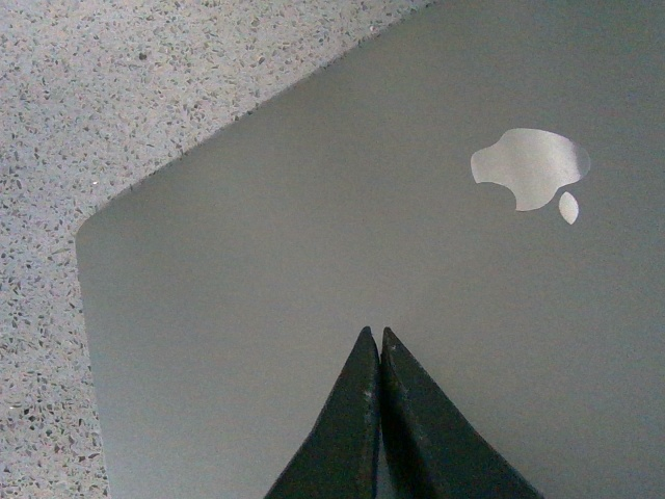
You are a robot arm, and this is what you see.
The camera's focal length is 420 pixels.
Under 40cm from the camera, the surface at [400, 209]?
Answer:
Yep.
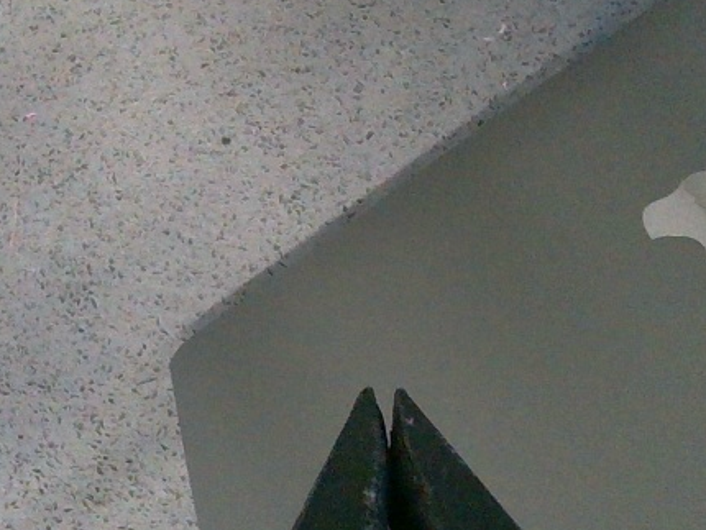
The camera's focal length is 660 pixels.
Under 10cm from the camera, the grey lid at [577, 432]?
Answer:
Nope.
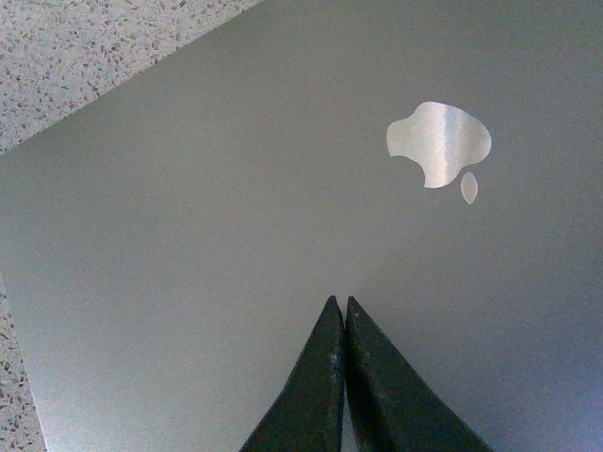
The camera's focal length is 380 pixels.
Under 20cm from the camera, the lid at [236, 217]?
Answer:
Yep.
